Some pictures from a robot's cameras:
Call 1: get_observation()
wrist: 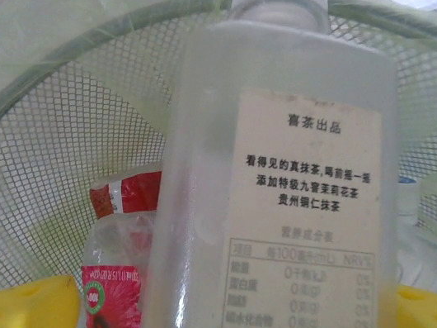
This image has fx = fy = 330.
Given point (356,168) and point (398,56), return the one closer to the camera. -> point (356,168)
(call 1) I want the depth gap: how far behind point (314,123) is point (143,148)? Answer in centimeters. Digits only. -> 13.3
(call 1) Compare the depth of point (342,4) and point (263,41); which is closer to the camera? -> point (263,41)
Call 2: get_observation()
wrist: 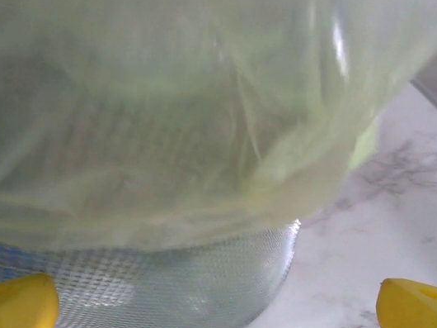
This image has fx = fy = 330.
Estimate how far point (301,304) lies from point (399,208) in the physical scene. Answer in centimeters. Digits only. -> 13.0
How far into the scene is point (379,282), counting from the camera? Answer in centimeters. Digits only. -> 25.4
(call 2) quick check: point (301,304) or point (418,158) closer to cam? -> point (301,304)
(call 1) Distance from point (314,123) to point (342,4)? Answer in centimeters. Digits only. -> 8.0
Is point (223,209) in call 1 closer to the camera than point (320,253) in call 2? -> yes
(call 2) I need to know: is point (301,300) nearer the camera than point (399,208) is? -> yes
